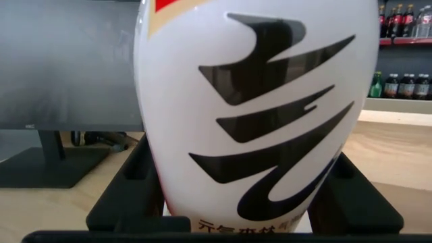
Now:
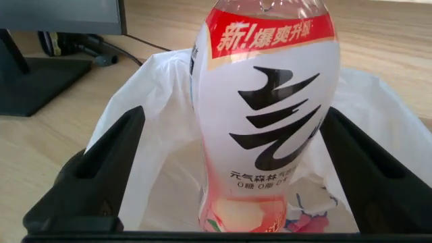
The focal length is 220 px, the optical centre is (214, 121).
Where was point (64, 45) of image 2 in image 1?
[88, 138]
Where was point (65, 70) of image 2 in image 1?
[92, 155]
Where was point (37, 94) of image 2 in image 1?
[74, 172]
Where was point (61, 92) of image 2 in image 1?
[90, 170]
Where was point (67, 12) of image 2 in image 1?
[109, 119]
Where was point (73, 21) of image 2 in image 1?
[112, 124]
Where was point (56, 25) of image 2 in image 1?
[100, 127]
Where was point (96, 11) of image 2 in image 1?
[128, 118]
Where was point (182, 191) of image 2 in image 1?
hidden
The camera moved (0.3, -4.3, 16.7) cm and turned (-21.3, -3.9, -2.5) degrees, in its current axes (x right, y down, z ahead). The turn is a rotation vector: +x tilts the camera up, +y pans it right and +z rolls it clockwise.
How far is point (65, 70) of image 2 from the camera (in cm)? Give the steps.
In image 1: (92, 155)
Lens distortion: small
With the camera's turn undone = (92, 155) rotated by (21.3, 3.9, 2.5) degrees = (110, 67)
Parallax in x = 110 - 65 = 45 px
Pixels from centre = 110 - 214 = -104 px
Depth = (focal length × move right - pixels from centre × move ahead) / parallax = (220 × 0.3 - (-104) × 16.7) / 45 = (66 - (-1736.8)) / 45 = 1802.8 / 45 = 40.1 cm
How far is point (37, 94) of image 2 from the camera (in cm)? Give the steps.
In image 1: (74, 172)
Lens distortion: small
With the camera's turn undone = (74, 172) rotated by (21.3, 3.9, 2.5) degrees = (95, 83)
Parallax in x = 95 - 37 = 58 px
Pixels from centre = 95 - 214 = -119 px
Depth = (focal length × move right - pixels from centre × move ahead) / parallax = (220 × 0.3 - (-119) × 16.7) / 58 = (66 - (-1987.3)) / 58 = 2053.3 / 58 = 35.4 cm
